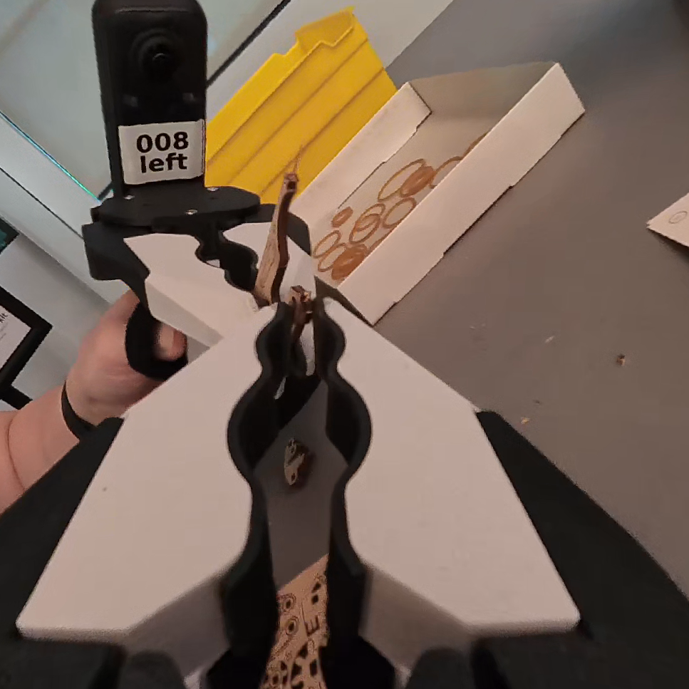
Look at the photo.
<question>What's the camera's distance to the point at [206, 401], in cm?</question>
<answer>9.7 cm</answer>
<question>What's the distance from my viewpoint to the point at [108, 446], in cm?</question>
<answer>8.6 cm</answer>
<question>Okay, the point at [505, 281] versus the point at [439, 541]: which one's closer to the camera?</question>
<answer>The point at [439, 541]</answer>
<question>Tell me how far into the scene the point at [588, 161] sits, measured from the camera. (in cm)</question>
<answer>30.1 cm</answer>
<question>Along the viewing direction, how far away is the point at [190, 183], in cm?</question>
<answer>28.2 cm</answer>
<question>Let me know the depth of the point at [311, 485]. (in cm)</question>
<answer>27.6 cm</answer>
